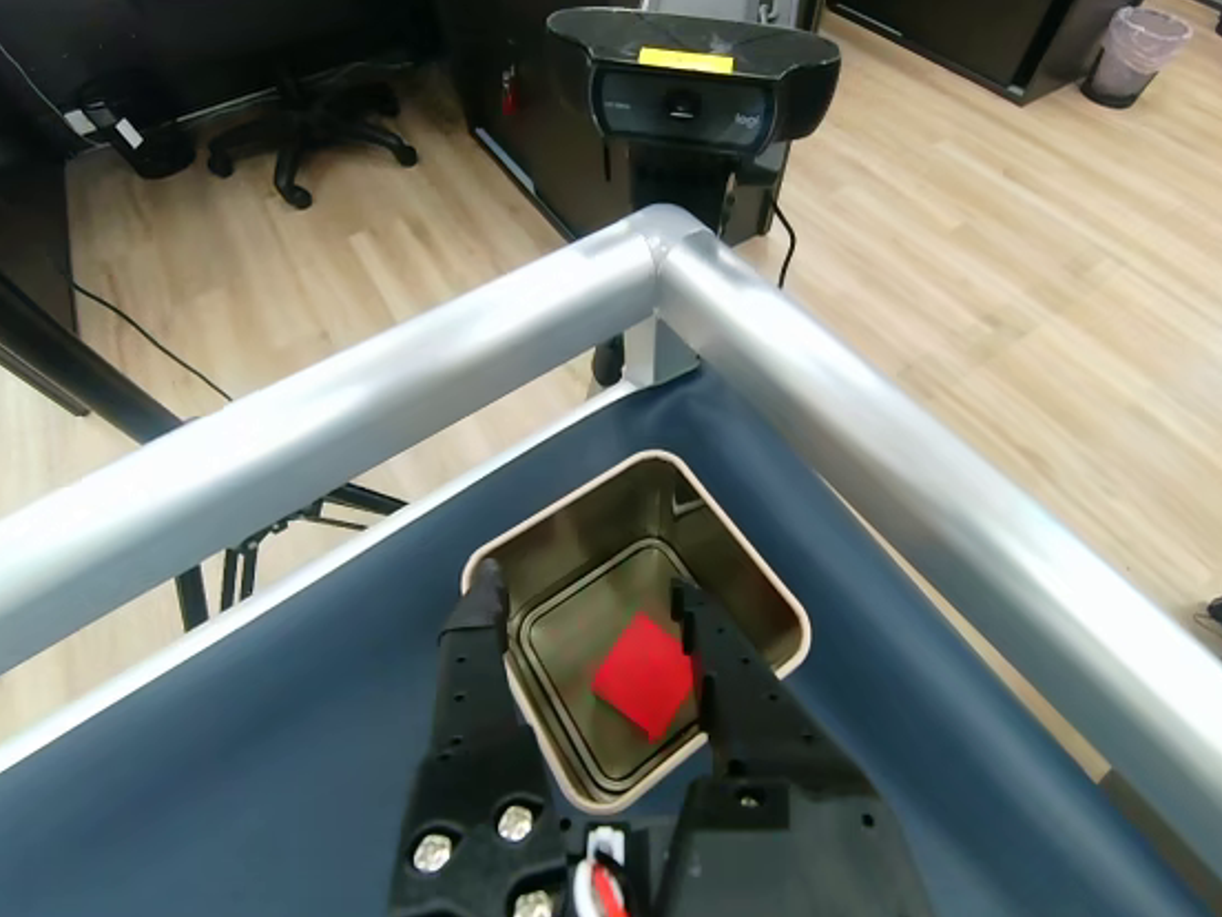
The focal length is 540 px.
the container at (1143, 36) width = 0.19 metres
